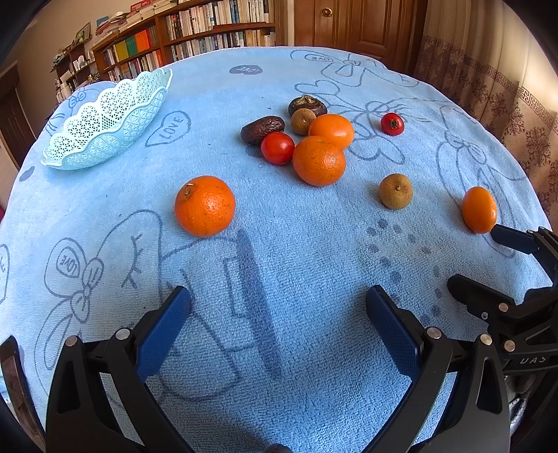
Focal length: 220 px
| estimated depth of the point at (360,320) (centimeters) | 10 |
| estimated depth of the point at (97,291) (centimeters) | 11 |
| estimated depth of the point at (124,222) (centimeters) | 14 |
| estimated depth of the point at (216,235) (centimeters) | 13 |
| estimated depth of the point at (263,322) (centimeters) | 10 |
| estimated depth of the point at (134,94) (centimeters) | 24 |
